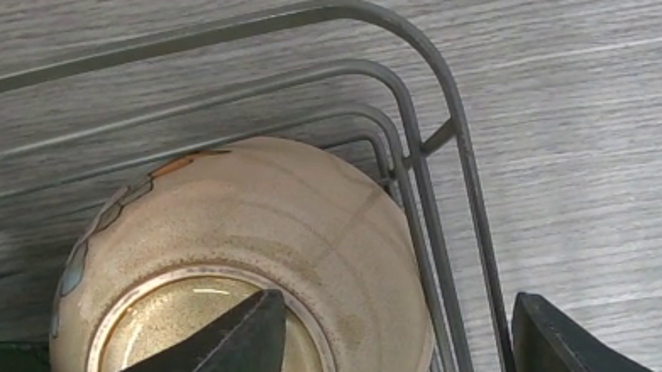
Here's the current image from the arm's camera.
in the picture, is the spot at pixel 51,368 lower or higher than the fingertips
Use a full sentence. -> In the picture, the spot at pixel 51,368 appears lower than the fingertips.
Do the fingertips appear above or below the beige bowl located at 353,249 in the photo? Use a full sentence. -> In the photo, the fingertips are below the beige bowl located at 353,249.
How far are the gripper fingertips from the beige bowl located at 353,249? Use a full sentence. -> The beige bowl located at 353,249 is located 1.9 centimetres from the end effector's fingertips.
